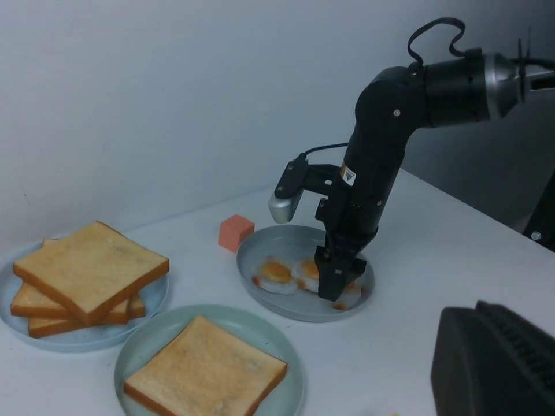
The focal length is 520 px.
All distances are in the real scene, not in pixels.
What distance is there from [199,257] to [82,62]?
11.17 inches

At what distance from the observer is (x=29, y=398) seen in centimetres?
47.9

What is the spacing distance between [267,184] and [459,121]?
0.454m

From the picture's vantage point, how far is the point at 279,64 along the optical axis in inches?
29.95

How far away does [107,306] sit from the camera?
0.538 meters

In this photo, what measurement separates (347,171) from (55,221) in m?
0.363

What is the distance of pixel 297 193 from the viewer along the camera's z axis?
0.546 metres

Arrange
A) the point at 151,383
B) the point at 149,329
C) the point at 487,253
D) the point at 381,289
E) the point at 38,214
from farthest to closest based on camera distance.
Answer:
1. the point at 487,253
2. the point at 381,289
3. the point at 38,214
4. the point at 149,329
5. the point at 151,383

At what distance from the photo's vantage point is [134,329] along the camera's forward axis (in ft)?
1.787

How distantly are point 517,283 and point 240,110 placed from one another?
18.78 inches

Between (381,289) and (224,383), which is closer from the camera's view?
(224,383)

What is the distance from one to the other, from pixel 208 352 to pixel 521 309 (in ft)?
1.464

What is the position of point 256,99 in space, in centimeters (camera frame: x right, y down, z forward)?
(-3.0, -16.0, 76.6)

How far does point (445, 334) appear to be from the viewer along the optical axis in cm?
11.0

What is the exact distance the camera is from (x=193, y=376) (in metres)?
0.502

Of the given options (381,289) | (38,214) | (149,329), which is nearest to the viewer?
(149,329)

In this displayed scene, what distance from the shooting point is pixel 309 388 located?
1.779 feet

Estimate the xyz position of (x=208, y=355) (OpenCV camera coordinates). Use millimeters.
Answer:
(-70, 150, 527)

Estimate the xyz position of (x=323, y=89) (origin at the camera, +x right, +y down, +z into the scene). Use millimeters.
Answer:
(75, -194, 856)

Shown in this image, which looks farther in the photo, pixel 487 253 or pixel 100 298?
pixel 487 253

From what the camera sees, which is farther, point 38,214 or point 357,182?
point 38,214

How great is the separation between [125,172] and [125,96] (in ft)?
0.341

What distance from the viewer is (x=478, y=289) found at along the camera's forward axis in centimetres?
74.4
